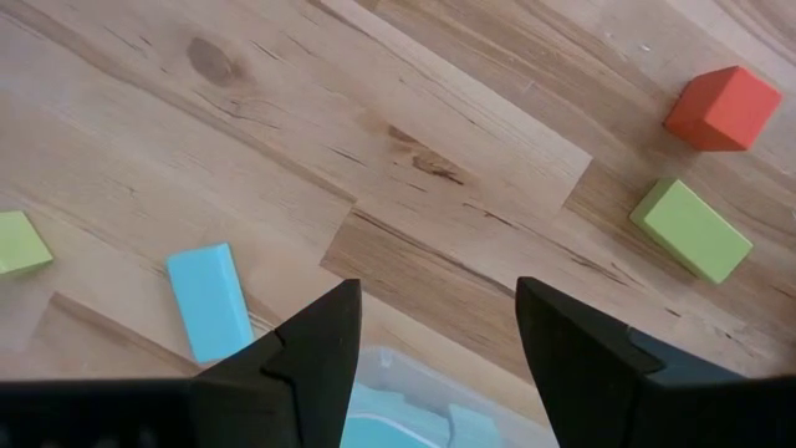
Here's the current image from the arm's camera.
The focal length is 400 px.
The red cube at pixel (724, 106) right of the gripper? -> Yes.
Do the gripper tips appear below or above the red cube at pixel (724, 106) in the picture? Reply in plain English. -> In the picture, the gripper tips are below the red cube at pixel (724, 106).
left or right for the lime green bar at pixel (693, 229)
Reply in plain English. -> With respect to the fingers, the lime green bar at pixel (693, 229) is located on the right.
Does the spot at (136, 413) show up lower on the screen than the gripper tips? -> Yes.
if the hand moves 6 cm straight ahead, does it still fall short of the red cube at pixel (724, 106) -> Yes.
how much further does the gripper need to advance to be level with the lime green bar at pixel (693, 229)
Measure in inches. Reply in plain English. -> The remaining forward travel before the fingers are even with the lime green bar at pixel (693, 229) is 4.3 in.
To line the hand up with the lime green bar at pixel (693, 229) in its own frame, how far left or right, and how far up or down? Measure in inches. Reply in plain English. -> The in-plane displacement from the gripper axis to the lime green bar at pixel (693, 229) amounts to 5.8 in to the right and 0.9 in down.
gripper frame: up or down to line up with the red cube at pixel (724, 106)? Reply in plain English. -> To aim directly at the red cube at pixel (724, 106), the end effector must shift, in its own frame, up.
